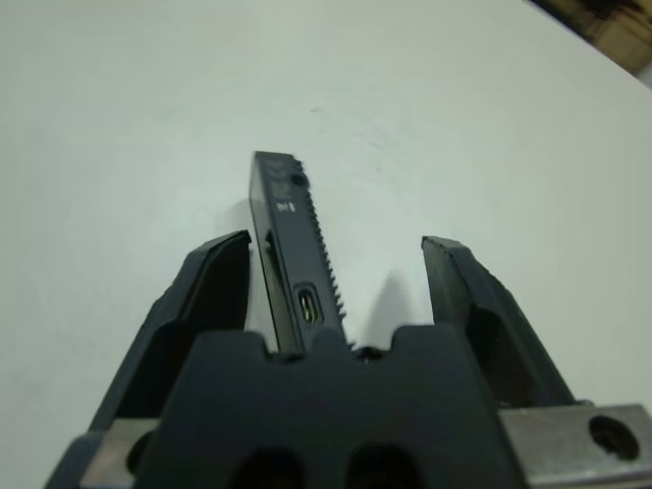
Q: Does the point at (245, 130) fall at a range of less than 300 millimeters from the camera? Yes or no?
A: Yes.
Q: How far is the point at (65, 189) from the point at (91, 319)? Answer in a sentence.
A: The direct distance between the point at (65, 189) and the point at (91, 319) works out to 65 millimeters.
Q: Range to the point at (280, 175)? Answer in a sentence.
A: The point at (280, 175) lies at roughly 117 millimeters from the camera.
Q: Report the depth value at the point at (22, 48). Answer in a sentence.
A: The point at (22, 48) appears at a camera distance of 166 millimeters.
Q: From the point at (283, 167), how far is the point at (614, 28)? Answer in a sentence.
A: The direct distance between the point at (283, 167) and the point at (614, 28) works out to 2577 millimeters.
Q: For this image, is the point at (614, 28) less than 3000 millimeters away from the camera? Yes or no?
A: Yes.
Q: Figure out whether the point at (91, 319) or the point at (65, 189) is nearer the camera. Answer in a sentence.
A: Between the point at (91, 319) and the point at (65, 189), the nearer to the camera turns out to be the point at (91, 319).
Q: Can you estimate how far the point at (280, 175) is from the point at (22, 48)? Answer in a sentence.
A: distance from the point at (22, 48) to the point at (280, 175) is roughly 194 millimeters
